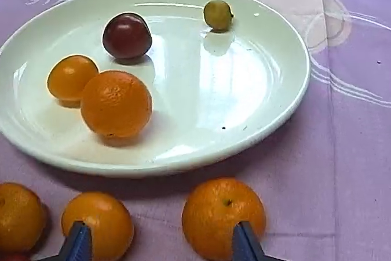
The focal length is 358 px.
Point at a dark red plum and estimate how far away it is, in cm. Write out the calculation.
Position in the image: (127, 37)
Edge pixels: (107, 53), (146, 23)
Apparent size = sqrt((146 - 107)^2 + (53 - 23)^2) = 49 px
True size ≈ 4.0 cm
Depth = focal length * true size / apparent size = 358 * 4.0 / 49 = 29.2 cm
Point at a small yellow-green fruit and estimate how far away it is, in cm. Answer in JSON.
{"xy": [218, 15], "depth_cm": 31.3}
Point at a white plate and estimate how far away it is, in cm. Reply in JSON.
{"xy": [254, 104], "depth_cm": 25.1}
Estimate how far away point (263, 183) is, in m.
0.214
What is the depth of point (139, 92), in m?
0.225
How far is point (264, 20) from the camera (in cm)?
30.3
